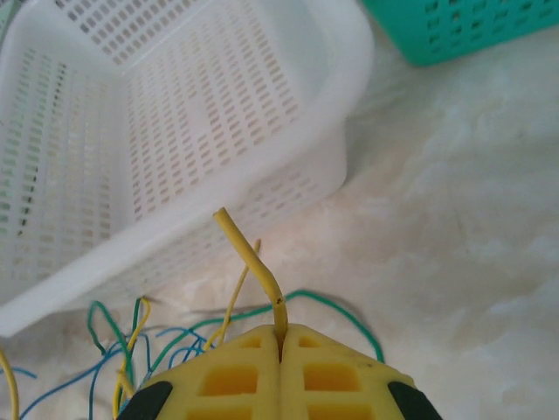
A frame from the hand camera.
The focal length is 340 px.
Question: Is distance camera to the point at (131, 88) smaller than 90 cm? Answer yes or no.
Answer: yes

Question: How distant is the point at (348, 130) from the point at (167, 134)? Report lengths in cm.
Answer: approximately 17.5 cm

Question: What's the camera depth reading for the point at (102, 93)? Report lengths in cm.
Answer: approximately 37.0 cm

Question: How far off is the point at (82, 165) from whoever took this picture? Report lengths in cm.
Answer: approximately 30.5 cm

